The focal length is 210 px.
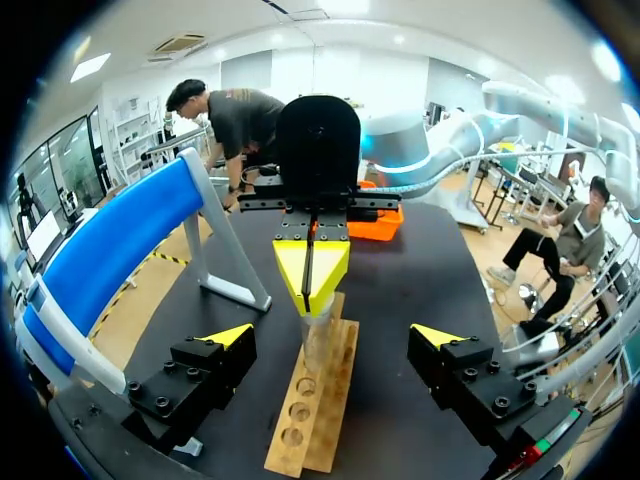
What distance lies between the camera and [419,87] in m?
3.481

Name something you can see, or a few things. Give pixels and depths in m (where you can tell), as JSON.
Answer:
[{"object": "tube", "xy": [318, 342]}, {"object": "rack", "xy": [312, 415], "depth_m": 0.164}]

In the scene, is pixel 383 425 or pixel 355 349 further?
pixel 355 349

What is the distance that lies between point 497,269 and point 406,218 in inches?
61.87

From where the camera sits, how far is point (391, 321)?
1.132ft

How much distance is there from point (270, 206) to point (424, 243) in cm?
45.1

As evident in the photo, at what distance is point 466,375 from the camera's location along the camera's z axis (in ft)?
0.151

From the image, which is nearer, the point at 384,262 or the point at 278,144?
the point at 278,144

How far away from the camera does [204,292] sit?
366 mm

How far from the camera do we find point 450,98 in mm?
3469

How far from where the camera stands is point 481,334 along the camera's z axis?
0.311m

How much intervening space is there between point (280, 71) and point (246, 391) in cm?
582.0

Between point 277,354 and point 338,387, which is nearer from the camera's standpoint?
point 338,387

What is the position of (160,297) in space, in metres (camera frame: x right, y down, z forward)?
(-1.257, 0.349, 1.176)

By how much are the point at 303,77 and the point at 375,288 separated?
5.380 metres

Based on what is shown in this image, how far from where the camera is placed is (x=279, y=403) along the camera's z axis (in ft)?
0.767

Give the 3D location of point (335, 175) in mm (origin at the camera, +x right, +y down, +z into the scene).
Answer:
(4, -62, 168)

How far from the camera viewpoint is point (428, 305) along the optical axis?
37.0 centimetres
